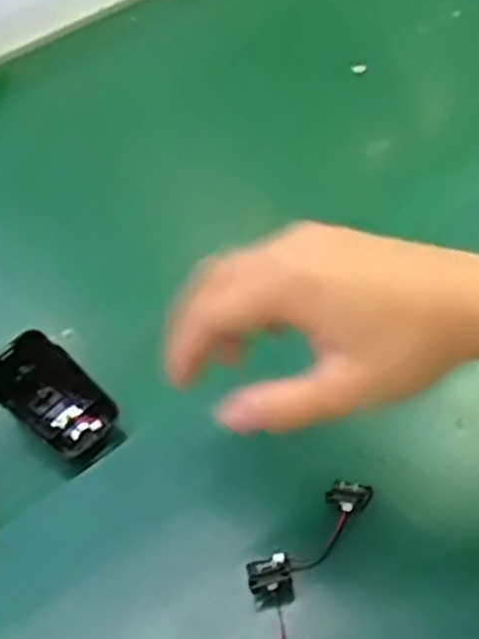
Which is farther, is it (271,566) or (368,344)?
(271,566)

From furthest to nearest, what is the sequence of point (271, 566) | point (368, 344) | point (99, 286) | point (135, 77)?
point (99, 286), point (135, 77), point (271, 566), point (368, 344)

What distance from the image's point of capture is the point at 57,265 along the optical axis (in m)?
0.938

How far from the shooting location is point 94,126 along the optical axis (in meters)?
0.884

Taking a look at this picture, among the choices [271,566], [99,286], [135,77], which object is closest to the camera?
[271,566]

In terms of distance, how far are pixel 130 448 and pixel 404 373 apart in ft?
0.644

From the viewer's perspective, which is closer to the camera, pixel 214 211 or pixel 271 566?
pixel 271 566

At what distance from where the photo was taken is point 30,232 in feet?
3.028

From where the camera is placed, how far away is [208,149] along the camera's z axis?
90.1 cm

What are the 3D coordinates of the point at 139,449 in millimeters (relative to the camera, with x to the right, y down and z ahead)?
(-56, 74, 435)

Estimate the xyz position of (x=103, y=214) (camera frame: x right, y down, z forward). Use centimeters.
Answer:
(-15.1, -11.2, 92.4)

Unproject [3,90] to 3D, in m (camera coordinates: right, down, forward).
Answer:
(-0.235, -0.225, 0.863)

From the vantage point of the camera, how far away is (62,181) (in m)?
0.909

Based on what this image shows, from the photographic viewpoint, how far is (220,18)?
0.845 m

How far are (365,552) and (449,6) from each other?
0.792 m

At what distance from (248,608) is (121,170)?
25.09 inches

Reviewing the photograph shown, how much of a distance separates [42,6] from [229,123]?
0.706 ft

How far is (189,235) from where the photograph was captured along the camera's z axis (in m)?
0.932

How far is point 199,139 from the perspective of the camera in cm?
89.2

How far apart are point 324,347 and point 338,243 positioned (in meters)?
0.042

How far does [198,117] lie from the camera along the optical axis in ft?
2.891

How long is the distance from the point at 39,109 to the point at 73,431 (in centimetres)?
53.3
